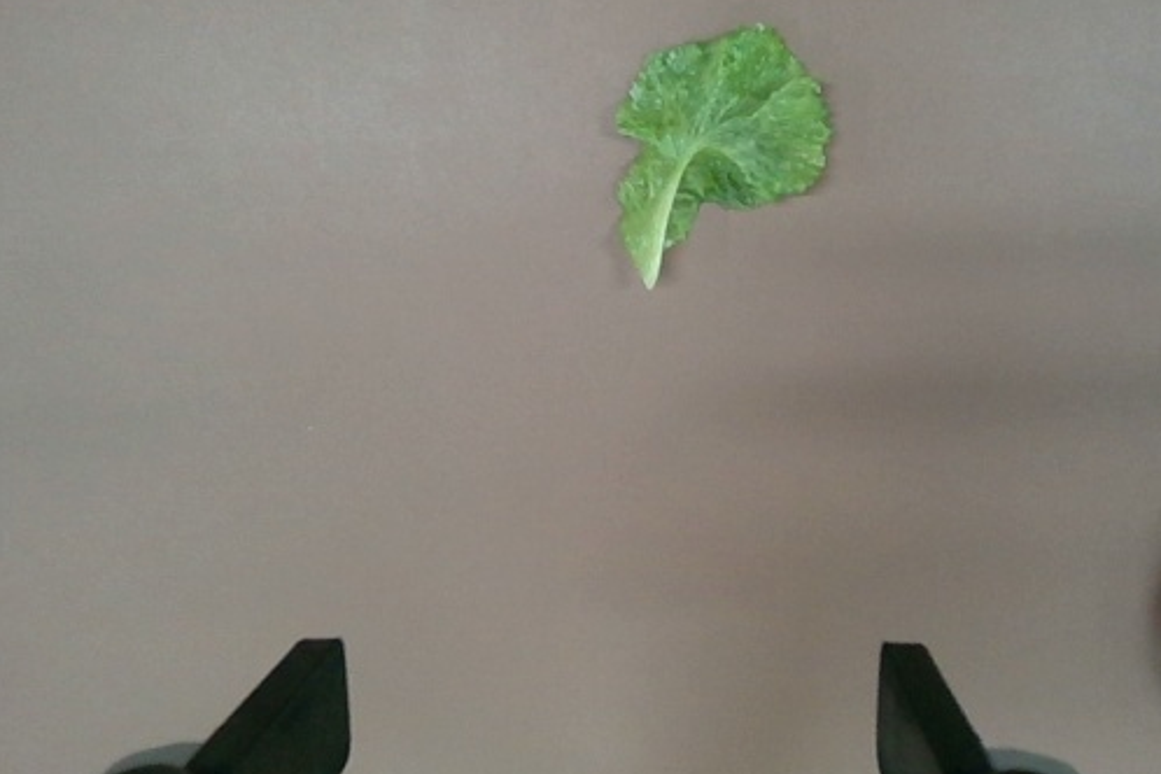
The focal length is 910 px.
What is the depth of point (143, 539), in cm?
64.0
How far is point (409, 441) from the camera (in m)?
0.623
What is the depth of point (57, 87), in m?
0.577
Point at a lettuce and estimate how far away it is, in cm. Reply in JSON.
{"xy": [726, 115], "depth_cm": 56.5}
